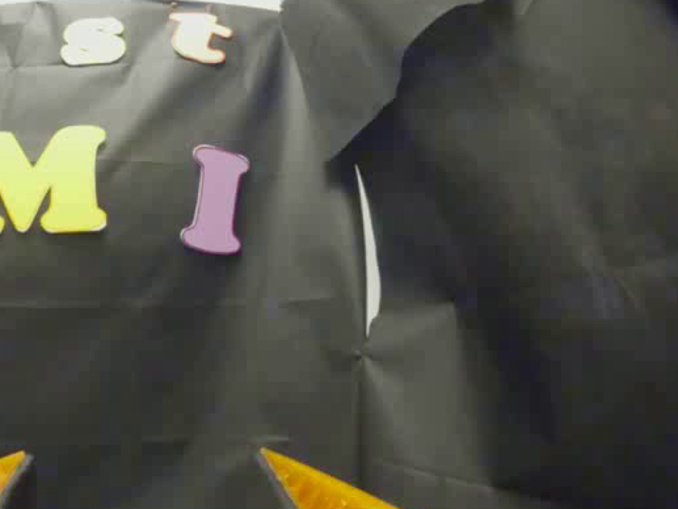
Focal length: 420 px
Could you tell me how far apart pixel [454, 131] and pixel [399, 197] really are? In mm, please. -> 205
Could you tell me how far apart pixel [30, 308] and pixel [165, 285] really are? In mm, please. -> 331
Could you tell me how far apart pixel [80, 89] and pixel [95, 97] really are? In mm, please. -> 52
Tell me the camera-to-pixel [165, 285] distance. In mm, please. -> 919
